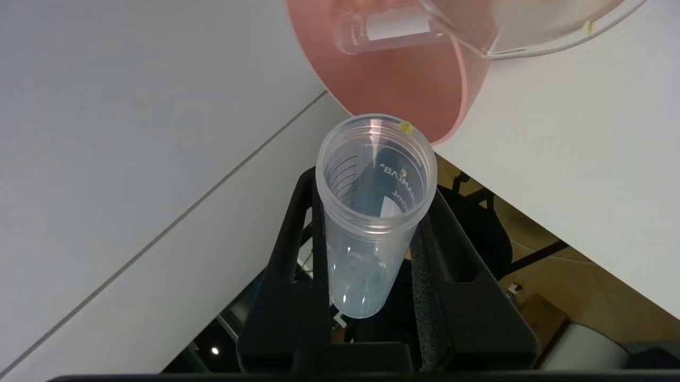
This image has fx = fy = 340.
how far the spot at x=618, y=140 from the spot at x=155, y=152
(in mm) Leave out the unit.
365
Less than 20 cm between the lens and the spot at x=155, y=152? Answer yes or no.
No
